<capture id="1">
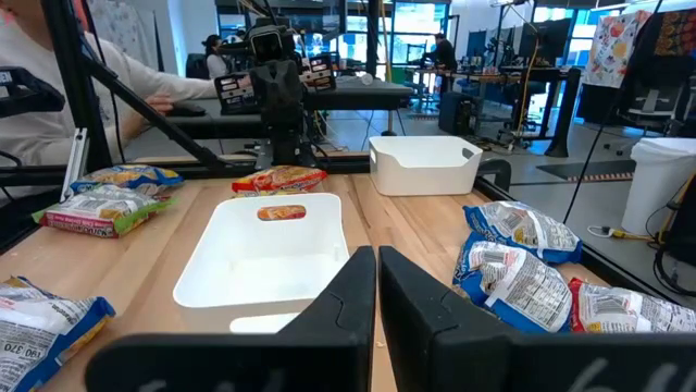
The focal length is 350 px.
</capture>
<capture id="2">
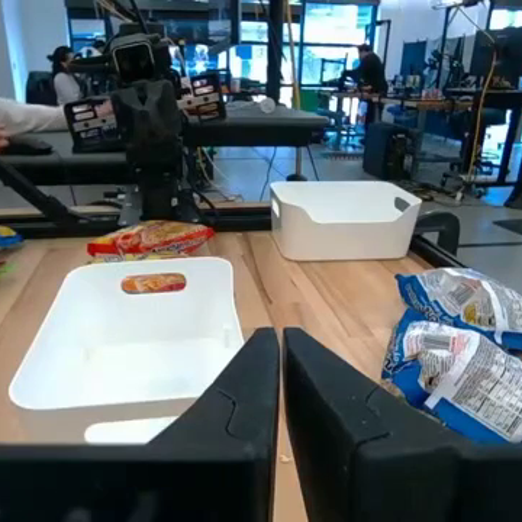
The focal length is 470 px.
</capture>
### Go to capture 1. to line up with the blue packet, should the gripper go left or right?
right

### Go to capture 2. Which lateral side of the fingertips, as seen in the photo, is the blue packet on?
right

